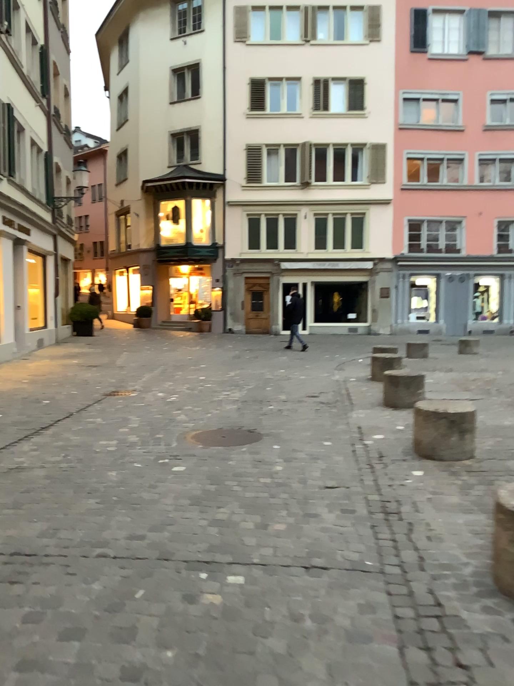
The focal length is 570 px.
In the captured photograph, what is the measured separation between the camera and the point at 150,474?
4.17 metres

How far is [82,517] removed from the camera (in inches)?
132

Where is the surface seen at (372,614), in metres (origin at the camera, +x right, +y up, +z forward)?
(0.49, -1.16, 2.36)

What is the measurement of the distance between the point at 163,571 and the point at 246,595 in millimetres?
449

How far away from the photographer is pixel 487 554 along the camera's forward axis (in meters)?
2.86

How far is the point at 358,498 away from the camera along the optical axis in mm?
3713

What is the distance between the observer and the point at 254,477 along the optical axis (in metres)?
4.15

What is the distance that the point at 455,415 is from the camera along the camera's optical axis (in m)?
4.71

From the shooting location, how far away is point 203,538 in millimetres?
3062

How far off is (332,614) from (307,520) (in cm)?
99

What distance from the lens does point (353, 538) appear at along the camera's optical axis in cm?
309

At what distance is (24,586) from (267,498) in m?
1.62

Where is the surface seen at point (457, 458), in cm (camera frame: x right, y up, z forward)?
(162, -99, 455)

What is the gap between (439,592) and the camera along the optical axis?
2.53m

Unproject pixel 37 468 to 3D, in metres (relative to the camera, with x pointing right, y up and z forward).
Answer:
(-1.67, -1.02, 4.32)
